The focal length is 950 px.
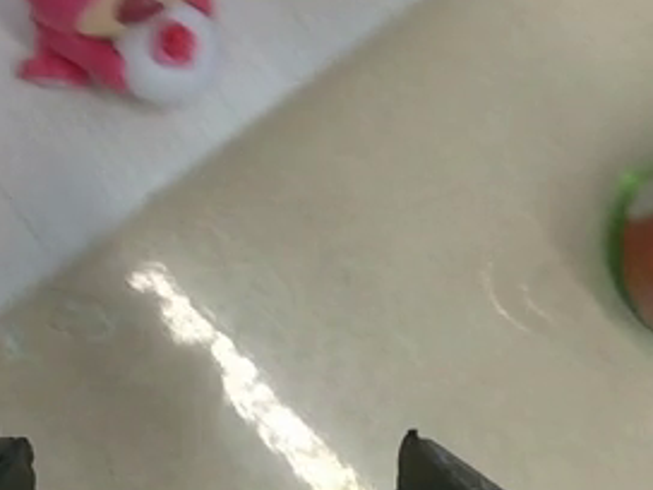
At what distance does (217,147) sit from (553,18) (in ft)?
0.464

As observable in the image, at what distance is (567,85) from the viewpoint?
312 mm

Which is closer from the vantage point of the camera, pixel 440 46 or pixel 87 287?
pixel 87 287

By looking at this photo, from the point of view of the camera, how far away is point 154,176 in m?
0.216

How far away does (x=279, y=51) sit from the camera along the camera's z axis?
225 mm

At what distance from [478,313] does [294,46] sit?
0.114 m

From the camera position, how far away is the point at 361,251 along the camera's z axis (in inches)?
11.54

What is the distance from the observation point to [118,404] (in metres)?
0.273

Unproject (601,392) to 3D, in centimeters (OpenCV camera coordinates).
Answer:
(8.6, 4.7, 30.7)

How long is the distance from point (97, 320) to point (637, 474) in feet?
0.583

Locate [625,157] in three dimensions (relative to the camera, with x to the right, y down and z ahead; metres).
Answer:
(0.094, -0.027, 0.315)

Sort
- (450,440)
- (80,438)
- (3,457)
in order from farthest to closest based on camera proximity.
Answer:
(450,440)
(80,438)
(3,457)

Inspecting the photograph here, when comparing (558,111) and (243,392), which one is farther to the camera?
(558,111)

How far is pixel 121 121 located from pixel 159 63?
0.025 meters

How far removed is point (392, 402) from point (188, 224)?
0.083 meters

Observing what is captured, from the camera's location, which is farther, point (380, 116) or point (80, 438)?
point (380, 116)

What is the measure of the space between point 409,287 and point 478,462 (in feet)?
0.193

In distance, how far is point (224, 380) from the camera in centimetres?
28.1

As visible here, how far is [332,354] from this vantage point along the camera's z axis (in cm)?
28.9

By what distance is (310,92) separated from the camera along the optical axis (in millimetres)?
294

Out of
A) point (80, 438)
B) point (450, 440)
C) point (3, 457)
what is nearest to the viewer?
point (3, 457)

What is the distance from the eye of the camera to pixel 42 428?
26.7 centimetres

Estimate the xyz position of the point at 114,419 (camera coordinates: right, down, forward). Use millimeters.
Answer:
(-63, 51, 272)
